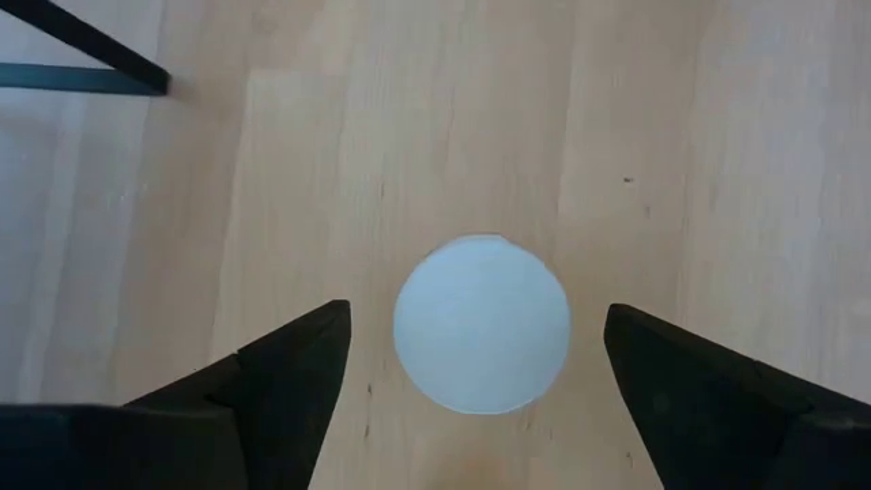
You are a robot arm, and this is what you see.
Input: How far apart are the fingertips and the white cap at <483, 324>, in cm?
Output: 0.3 cm
